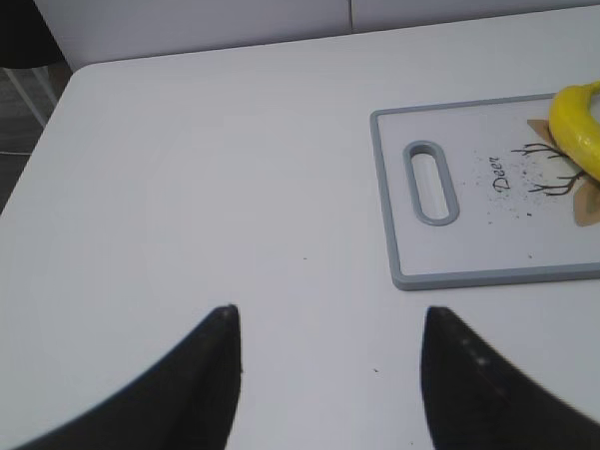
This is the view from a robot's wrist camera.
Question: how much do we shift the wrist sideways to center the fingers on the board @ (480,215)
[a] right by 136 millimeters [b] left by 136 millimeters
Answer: [a]

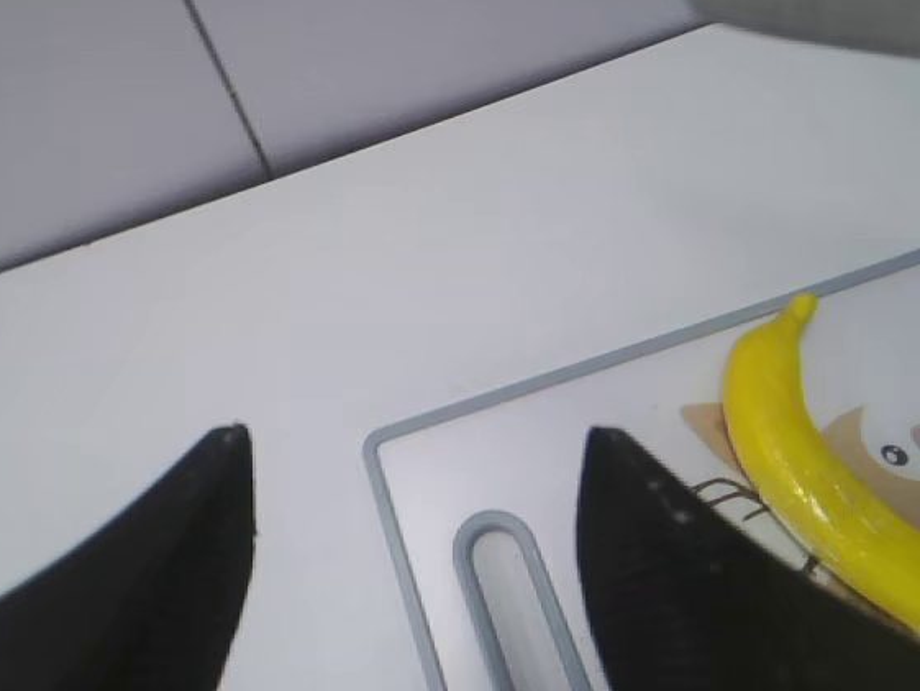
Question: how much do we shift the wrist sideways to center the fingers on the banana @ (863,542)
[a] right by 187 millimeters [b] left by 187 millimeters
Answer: [a]

